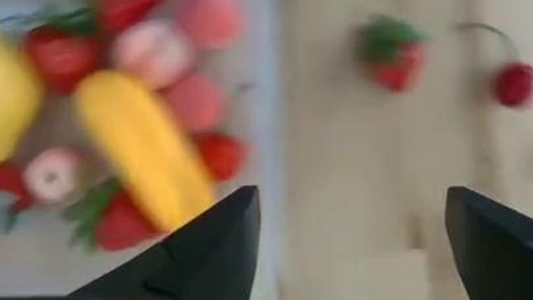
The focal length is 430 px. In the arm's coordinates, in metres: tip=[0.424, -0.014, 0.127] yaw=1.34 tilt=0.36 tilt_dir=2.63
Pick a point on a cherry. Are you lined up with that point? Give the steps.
Cherry: at (513, 83)
Where the gripper would land: (318, 163)
Gap right in the picture ≈ 0.105 m
Gap up in the picture ≈ 0.045 m
Picture right, in the arm's axes = (cos(yaw), sin(yaw)) = (cos(1.34), sin(1.34)) = (0.229, 0.973)
Picture up, in the arm's axes = (-sin(yaw), cos(yaw)) = (-0.973, 0.229)
Move = gap right · picture right + gap up · picture up = 0.105 · (0.229, 0.973) + 0.045 · (-0.973, 0.229) = (-0.020, 0.112) m
Goal = tip + move = (0.424, -0.014) + (-0.020, 0.112) = (0.404, 0.098) m
Length of the move = √((-0.020)² + 0.112²) = 0.114 m
Lined up (within 0.02 m)? 0.114 ≥ 0.02, so no
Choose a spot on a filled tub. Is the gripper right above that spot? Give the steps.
Filled tub: at (255, 53)
Where the gripper would land: (318, 163)
Gap right in the picture ≈ -0.035 m
Gap up in the picture ≈ 0.061 m
Picture right, in the arm's axes = (cos(yaw), sin(yaw)) = (cos(1.34), sin(1.34)) = (0.229, 0.973)
Picture up, in the arm's axes = (-sin(yaw), cos(yaw)) = (-0.973, 0.229)
Move = gap right · picture right + gap up · picture up = -0.035 · (0.229, 0.973) + 0.061 · (-0.973, 0.229) = (-0.067, -0.020) m
Goal = tip + move = (0.424, -0.014) + (-0.067, -0.020) = (0.357, -0.034) m
Length of the move = √((-0.067)² + (-0.020)²) = 0.070 m
Lined up (within 0.02 m)? 0.070 ≥ 0.02, so no
